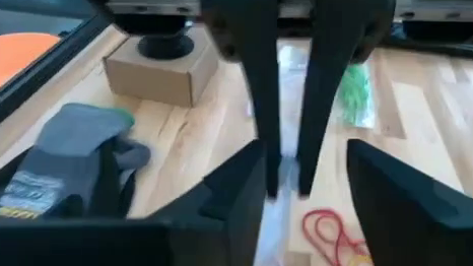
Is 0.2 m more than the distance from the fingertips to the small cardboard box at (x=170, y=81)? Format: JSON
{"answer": false}

